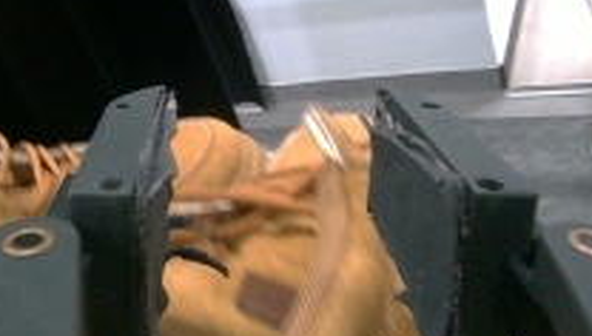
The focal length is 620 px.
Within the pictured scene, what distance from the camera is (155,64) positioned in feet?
4.831

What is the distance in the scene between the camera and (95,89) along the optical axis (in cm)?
152.7

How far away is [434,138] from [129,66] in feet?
4.913

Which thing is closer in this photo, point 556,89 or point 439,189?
point 439,189

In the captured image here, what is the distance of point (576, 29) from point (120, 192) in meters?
2.015

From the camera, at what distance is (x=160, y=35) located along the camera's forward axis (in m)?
1.413

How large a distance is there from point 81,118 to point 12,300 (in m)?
1.524

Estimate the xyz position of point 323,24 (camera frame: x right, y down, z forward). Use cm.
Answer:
(7.6, -42.4, 181.0)

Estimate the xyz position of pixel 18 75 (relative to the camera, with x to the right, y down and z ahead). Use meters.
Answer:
(-0.641, -0.212, 1.348)

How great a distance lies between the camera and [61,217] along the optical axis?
0.242 feet

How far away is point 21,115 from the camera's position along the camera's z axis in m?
1.379

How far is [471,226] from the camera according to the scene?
0.081 m

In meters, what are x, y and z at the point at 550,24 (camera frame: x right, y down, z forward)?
(0.756, -0.436, 1.923)

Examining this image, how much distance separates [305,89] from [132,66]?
64.7cm

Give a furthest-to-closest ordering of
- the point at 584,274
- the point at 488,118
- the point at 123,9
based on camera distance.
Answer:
1. the point at 488,118
2. the point at 123,9
3. the point at 584,274

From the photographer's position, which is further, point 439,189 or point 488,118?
point 488,118

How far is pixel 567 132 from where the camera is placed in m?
1.559

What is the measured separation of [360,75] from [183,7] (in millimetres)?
707

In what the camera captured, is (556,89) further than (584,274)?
Yes

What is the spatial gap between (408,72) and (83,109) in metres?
0.928

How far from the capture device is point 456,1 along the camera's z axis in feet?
5.363

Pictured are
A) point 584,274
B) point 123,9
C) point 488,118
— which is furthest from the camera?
point 488,118

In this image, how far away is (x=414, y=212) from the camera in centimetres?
9.5
